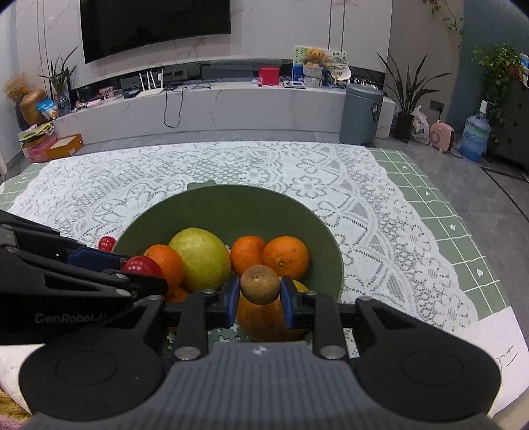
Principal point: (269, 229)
Tell me the coordinates of the dark television in the camera's frame of reference, where the axes are x right, y down, z forward, in centimetres. -> (-74.7, -138.9, 121.8)
Determine the vector, in centimetres, from the camera's origin to the fuzzy brown kiwi, with components along x right, y down, z forward. -> (0.0, 3.4, 13.7)
